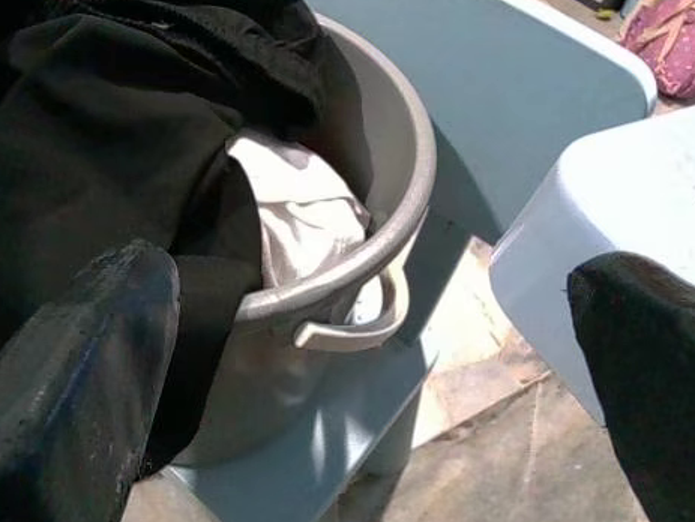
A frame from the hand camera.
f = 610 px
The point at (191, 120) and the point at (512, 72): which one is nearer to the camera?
the point at (191, 120)
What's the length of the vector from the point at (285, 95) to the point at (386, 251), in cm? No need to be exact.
15 cm
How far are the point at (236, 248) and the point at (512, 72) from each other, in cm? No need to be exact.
24 cm
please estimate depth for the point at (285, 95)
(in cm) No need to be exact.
40 cm
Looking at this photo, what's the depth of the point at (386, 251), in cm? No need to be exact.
31 cm
